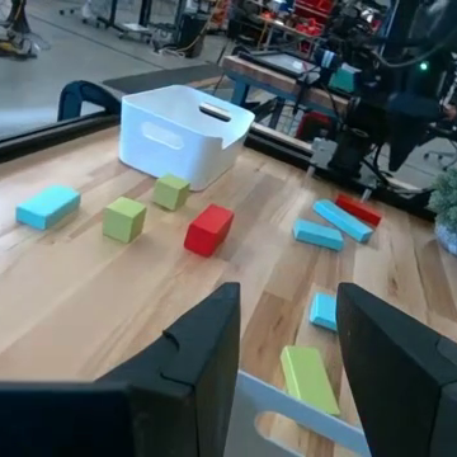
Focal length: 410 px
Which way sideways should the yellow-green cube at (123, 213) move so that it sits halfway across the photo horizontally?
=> right
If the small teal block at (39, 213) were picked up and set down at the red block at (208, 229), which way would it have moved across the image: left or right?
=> right
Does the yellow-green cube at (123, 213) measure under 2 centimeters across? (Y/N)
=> N
